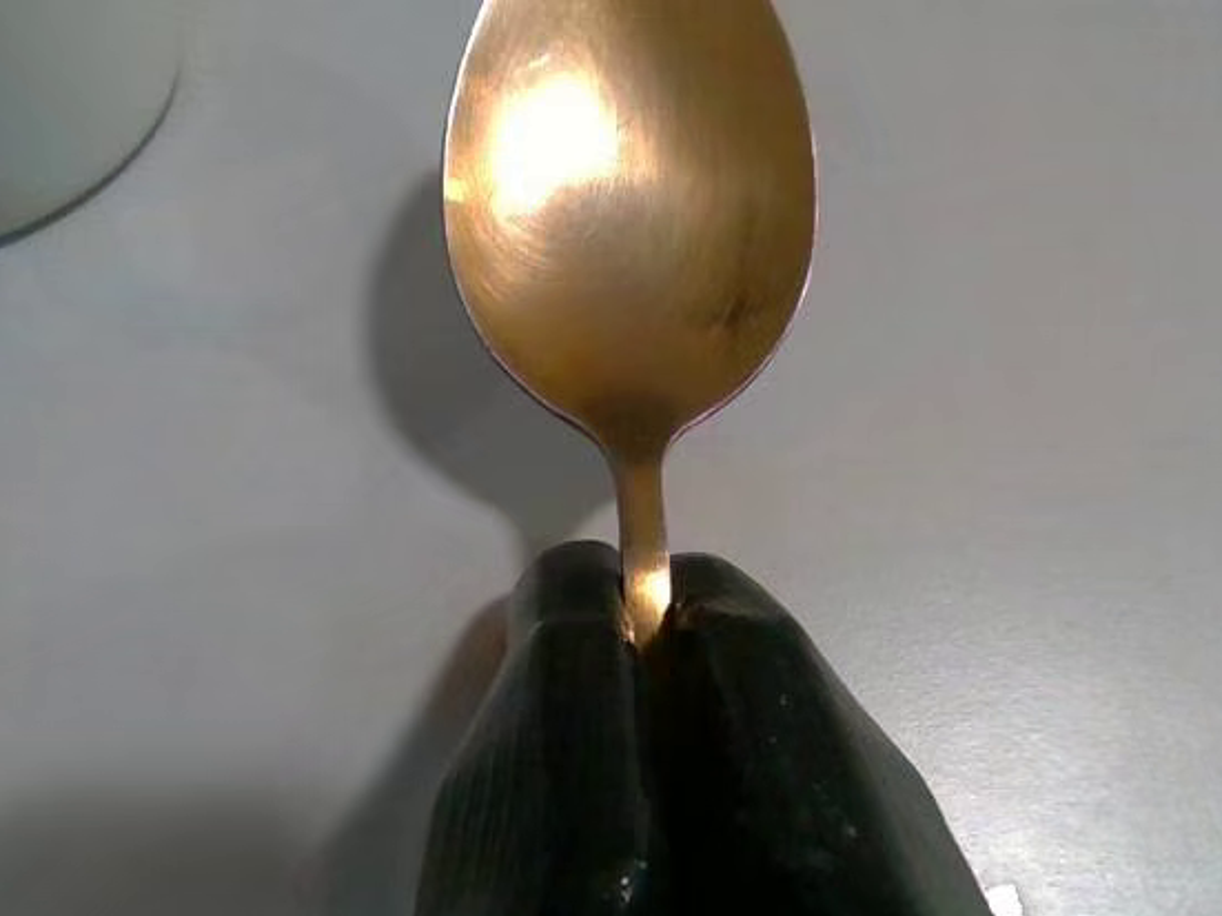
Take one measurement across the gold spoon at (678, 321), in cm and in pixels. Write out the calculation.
Physical size: about 3.7 cm
Opposite edges: (473, 321), (790, 321)
Apparent size = 790 - 473 = 317 px
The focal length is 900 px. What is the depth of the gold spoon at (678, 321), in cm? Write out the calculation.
Depth = focal length * physical size / apparent size = 900 * 3.7 / 317 = 10.5 cm
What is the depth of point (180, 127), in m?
0.15
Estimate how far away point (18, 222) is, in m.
0.13
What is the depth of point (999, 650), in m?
0.11
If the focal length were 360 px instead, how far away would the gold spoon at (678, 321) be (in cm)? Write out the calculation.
Depth = focal length * physical size / apparent size = 360 * 3.7 / 317 = 4.2 cm
